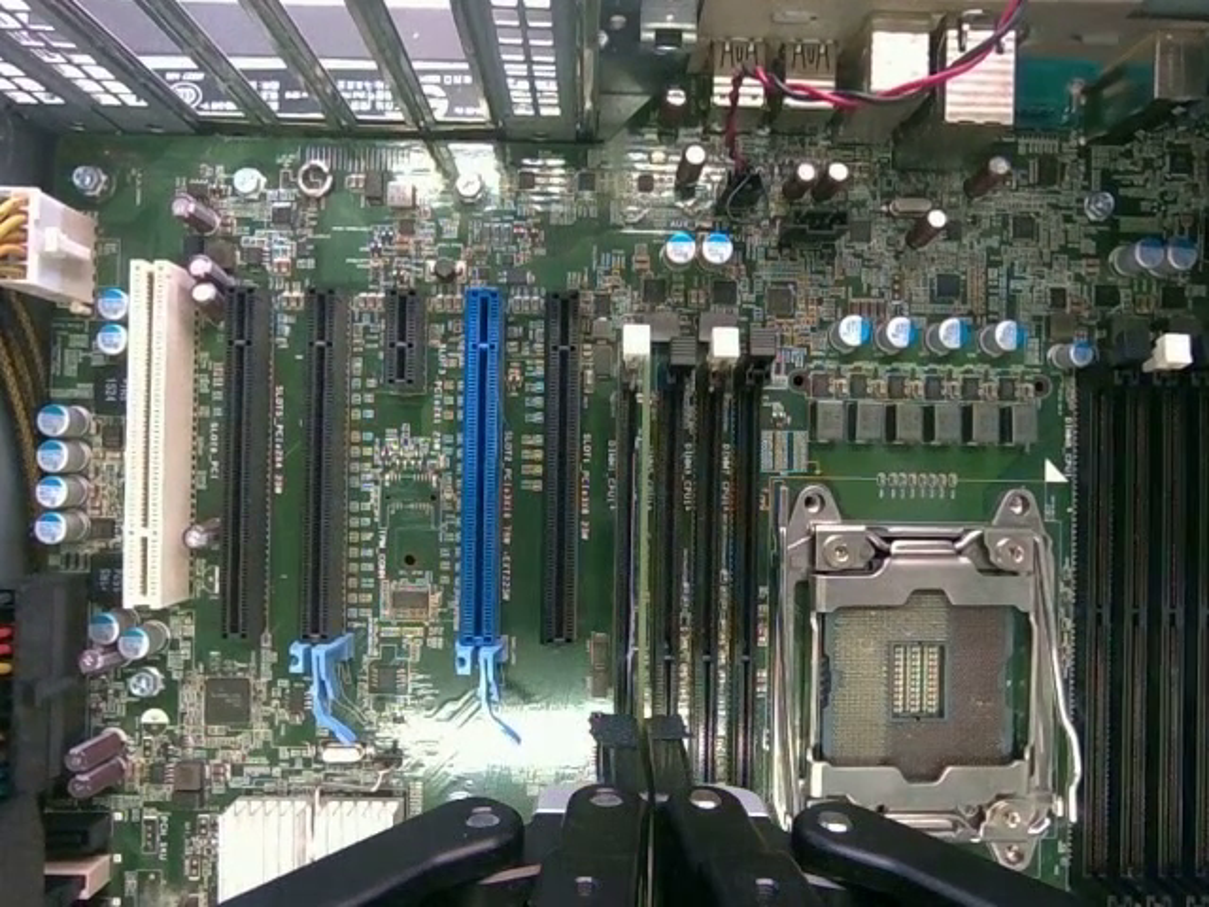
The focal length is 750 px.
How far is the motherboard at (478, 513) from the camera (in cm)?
20.0
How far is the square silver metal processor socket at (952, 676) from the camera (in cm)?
20.4
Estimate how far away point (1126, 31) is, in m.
0.179
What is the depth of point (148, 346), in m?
0.185
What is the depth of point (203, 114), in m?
0.190
